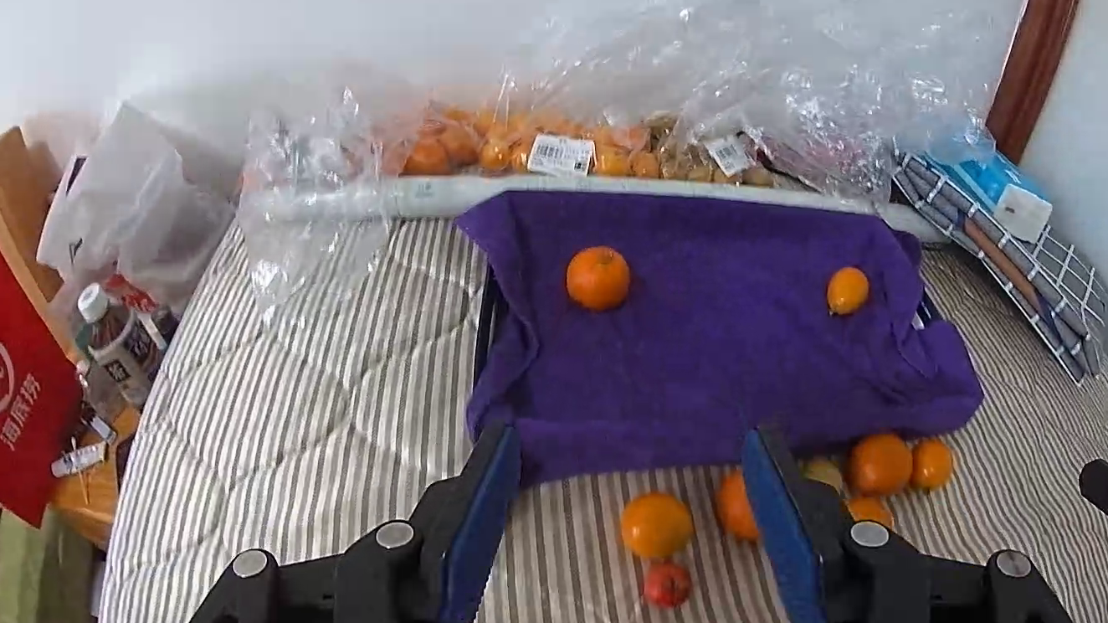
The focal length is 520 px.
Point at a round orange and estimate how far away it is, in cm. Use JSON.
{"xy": [598, 276], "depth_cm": 32.8}
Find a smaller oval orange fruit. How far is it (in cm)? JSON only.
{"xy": [848, 290], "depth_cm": 36.0}
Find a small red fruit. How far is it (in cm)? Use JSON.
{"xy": [666, 584], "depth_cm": 21.2}
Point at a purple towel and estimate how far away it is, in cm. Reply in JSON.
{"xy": [723, 357], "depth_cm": 33.1}
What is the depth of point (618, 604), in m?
0.219
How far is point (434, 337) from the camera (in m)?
0.321
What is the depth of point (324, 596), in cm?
6.3
